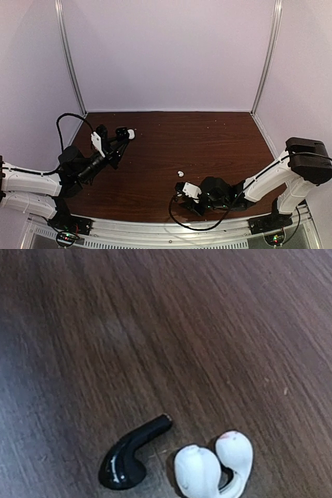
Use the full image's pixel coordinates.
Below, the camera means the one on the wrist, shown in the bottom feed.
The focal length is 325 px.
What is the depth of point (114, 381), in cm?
12.0
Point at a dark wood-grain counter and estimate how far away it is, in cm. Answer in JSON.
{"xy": [49, 268], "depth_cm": 14.5}
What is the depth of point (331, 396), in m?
0.118
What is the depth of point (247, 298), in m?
0.139
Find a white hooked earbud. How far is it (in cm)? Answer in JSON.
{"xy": [215, 467], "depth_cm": 9.8}
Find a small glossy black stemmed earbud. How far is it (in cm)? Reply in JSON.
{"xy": [119, 463], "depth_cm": 10.4}
